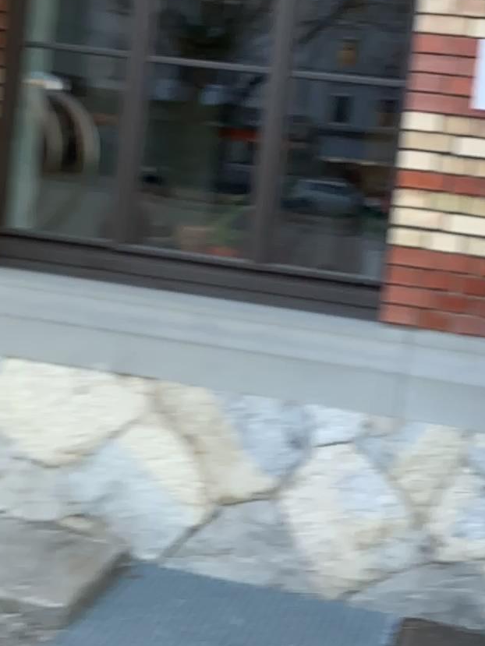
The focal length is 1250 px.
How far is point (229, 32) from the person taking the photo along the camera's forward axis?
190 inches

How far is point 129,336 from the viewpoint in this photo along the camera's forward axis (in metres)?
4.70

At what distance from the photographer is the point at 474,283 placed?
14.7 feet

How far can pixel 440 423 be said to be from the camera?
4.45 meters

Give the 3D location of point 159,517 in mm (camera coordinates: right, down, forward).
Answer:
(-307, 713, 4737)

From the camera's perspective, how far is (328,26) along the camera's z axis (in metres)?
4.77

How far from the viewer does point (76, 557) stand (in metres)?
4.49

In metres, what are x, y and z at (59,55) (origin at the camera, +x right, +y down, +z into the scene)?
(-0.73, -1.06, 4.92)

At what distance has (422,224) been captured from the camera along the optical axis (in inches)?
176

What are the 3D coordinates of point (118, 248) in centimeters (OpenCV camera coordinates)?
(-49, -30, 498)

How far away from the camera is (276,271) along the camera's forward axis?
491cm

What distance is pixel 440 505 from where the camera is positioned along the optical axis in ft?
14.7
